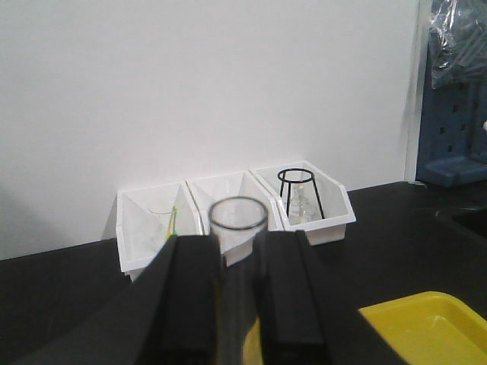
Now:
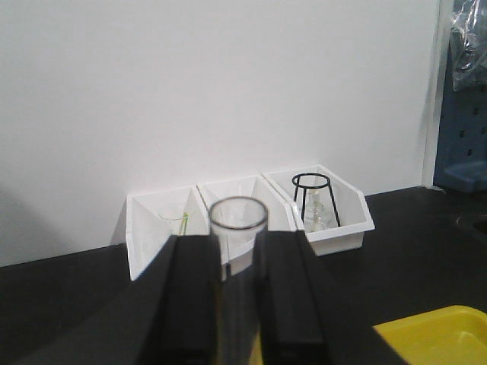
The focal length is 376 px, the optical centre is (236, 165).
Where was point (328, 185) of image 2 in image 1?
[312, 179]
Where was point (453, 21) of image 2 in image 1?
[431, 22]
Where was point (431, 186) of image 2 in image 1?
[413, 181]
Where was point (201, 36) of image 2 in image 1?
[188, 36]
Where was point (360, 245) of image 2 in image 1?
[342, 237]
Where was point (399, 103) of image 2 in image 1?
[381, 101]
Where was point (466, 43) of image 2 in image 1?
[443, 43]
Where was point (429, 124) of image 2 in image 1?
[410, 121]
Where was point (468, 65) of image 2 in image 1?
[445, 63]
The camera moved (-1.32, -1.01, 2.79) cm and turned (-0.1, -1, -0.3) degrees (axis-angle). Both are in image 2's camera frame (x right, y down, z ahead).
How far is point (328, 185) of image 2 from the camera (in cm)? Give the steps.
Match in image 1: (312, 179)
Lens distortion: small
Corrected for the turn = (312, 179) rotated by (0.1, 1, 0.3) degrees = (319, 179)
Disparity in x = 319 - 328 = -9 px, too small to triangulate
Depth ~ 77.8 cm
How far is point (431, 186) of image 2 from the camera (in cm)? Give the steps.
Match in image 1: (413, 181)
Lens distortion: small
Corrected for the turn = (413, 181) rotated by (0.1, 1, 0.3) degrees = (421, 181)
Disparity in x = 421 - 431 = -10 px
Pixels from centre = 421 - 236 = 185 px
Depth = (focal length * move right - pixels from centre * move ahead) / disparity = (376 * (-1.32) - 185 * 2.79) / (-10) = (-496.32 - 516.15) / (-10) = -1012.47 / (-10) = 101.2 cm
